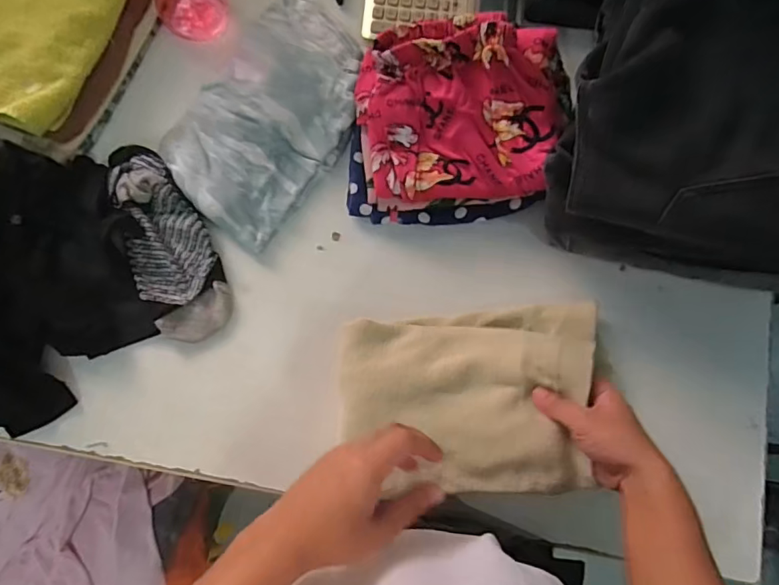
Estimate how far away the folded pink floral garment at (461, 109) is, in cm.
50.5
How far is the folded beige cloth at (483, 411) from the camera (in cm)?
46.5
